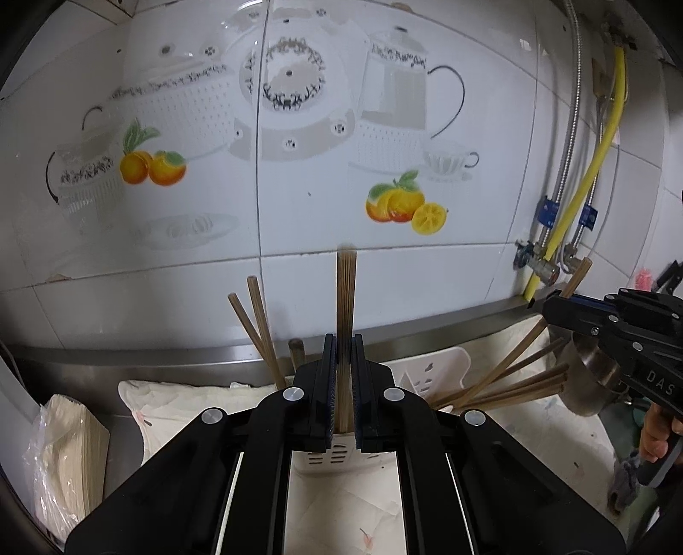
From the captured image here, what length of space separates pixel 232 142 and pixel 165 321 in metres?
0.20

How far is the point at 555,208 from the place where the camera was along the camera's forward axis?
0.28 m

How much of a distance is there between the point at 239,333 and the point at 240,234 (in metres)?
0.12

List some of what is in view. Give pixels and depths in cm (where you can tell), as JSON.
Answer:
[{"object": "white slotted holder", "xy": [431, 372], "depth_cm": 26.8}, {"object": "steel tabletop", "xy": [128, 354], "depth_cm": 23.0}, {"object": "tiled wall", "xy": [299, 222], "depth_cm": 23.0}, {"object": "quilted cloth", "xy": [192, 406], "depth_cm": 24.1}, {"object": "brown wooden chopstick", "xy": [345, 299]}]

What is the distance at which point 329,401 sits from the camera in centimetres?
7.9

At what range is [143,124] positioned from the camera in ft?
0.45

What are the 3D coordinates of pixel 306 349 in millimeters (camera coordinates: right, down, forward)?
(-43, 83, 290)

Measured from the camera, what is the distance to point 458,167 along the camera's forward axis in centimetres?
24.5

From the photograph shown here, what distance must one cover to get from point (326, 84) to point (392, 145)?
0.08 m

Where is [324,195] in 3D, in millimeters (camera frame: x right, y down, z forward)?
(-17, -70, 223)

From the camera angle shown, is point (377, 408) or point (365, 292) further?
point (365, 292)

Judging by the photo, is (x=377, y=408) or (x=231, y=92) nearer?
(x=377, y=408)

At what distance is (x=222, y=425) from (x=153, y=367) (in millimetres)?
254

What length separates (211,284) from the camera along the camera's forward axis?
234 millimetres

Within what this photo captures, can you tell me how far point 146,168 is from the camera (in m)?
0.16

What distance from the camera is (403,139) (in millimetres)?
215

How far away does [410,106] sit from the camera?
19.8 cm

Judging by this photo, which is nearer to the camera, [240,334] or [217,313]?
[217,313]
